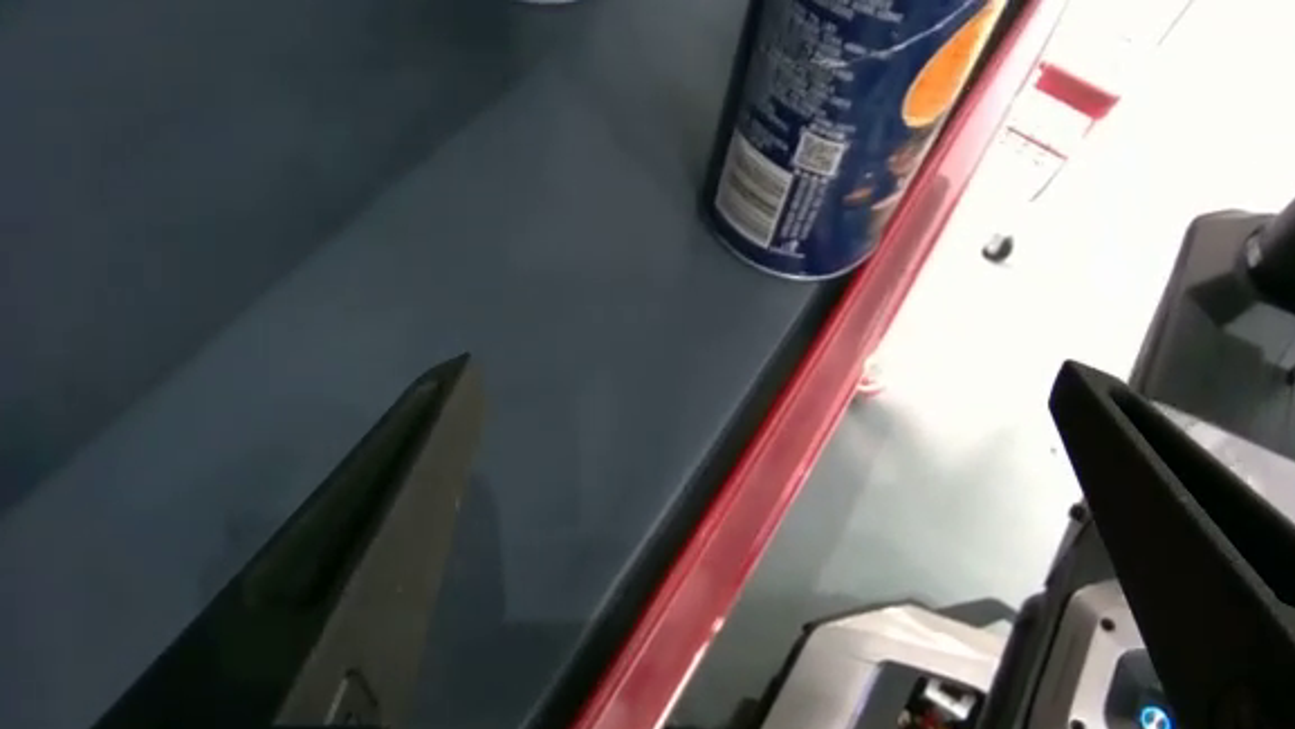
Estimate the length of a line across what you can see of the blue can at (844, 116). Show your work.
Real size ≈ 6.1 cm
Edge pixels: (746, 67), (922, 155)
Size in pixels = √((922 - 746)² + (155 - 67)²) = 197 px
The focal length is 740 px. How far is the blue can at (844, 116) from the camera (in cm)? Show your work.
Distance = focal length × real size / size in pixels = 740 × 6.1 / 197 = 22.9 cm
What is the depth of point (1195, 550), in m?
0.092
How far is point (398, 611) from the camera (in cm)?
9.2
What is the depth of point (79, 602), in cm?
17.9
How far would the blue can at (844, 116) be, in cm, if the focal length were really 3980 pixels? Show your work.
Distance = focal length × real size / size in pixels = 3980 × 6.1 / 197 = 123.2 cm
